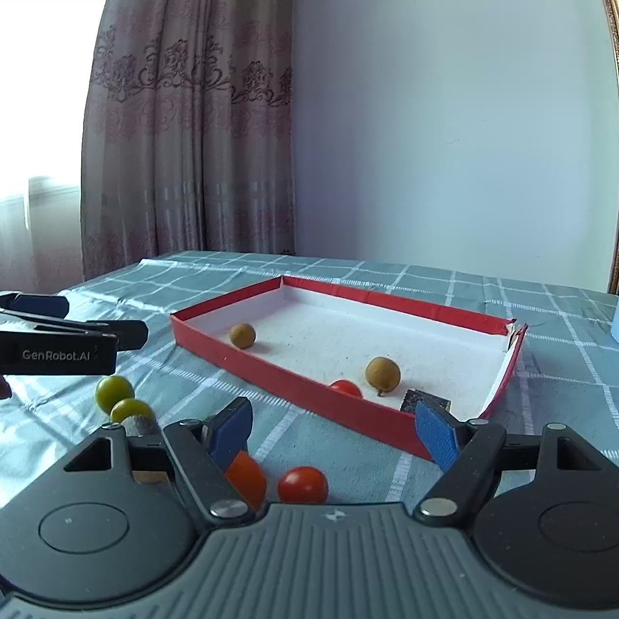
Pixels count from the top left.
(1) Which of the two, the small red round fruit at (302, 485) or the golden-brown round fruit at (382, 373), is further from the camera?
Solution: The golden-brown round fruit.
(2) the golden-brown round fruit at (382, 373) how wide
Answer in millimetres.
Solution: 27 mm.
